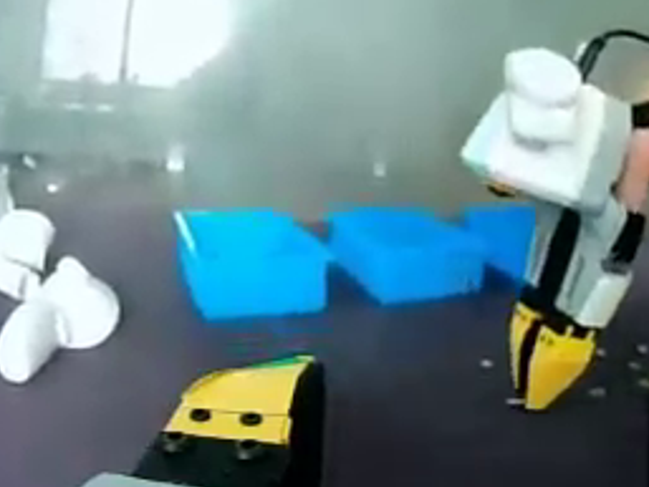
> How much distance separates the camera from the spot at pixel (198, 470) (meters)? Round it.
0.08 meters
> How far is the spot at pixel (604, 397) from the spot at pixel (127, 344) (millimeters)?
344 millimeters
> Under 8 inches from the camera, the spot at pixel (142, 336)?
No
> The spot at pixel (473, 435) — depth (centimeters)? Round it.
29 centimeters
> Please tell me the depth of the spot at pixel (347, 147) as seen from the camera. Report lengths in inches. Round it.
31 inches
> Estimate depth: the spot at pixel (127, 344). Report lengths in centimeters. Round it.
39 centimeters
